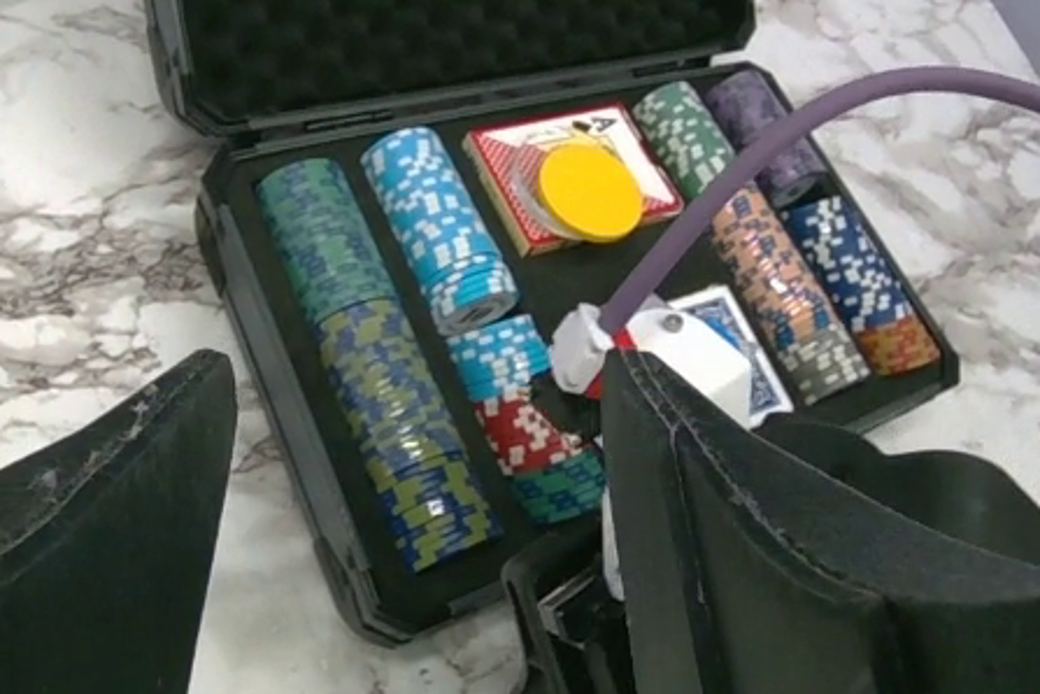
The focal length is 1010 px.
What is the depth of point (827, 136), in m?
0.649
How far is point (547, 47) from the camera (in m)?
0.510
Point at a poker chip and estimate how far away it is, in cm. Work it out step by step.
Pixel: (466, 280)
Endpoints: (395, 131), (485, 323)
Size in pixels = √((485 - 395)² + (323 - 131)²) = 212 px
True size ≈ 9.3 cm
Distance from the camera = focal length × true size / size in pixels = 1010 × 9.3 / 212 = 44.3 cm
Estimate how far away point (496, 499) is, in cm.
38.7
